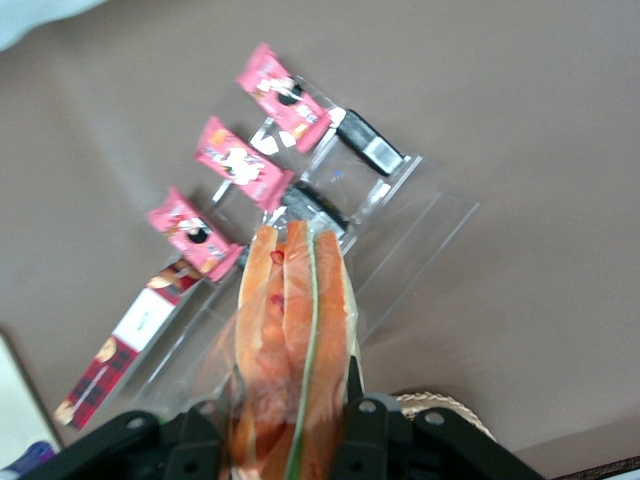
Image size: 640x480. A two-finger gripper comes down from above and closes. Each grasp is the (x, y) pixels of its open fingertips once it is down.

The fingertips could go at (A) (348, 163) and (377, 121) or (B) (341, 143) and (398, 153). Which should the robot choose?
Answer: A

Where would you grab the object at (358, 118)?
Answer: [[351, 166], [385, 127]]

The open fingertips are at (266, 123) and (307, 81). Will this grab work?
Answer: Yes

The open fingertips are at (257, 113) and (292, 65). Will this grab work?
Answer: Yes

